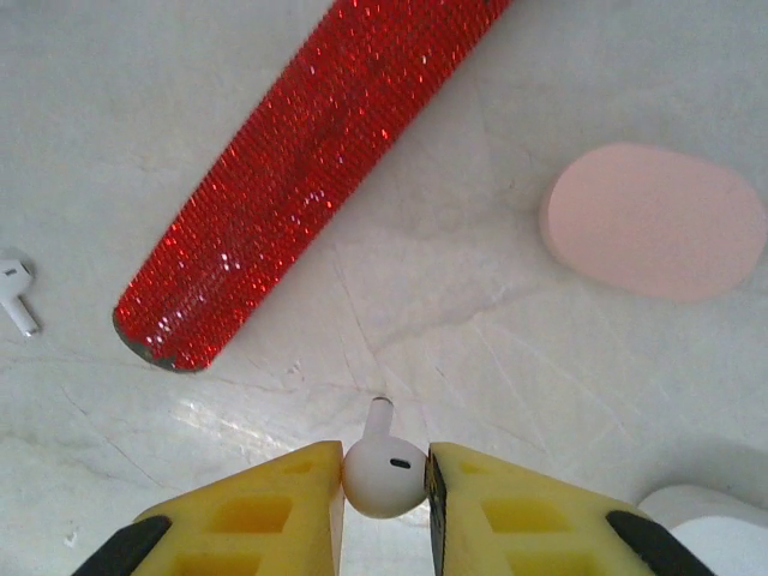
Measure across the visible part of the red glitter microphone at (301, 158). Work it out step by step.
Real span ≈ 3.7 cm
Opposite edges: (249, 115), (347, 196)
Span in pixels = √((347 - 249)² + (196 - 115)²) = 127 px
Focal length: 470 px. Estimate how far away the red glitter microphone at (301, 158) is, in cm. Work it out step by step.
Distance from the camera = focal length × real span / span in pixels = 470 × 3.7 / 127 = 13.7 cm
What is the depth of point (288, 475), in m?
0.07
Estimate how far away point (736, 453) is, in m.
0.16
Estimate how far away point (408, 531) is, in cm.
18.2
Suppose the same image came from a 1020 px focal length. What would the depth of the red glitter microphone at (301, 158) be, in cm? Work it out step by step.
Distance from the camera = focal length × real span / span in pixels = 1020 × 3.7 / 127 = 29.7 cm
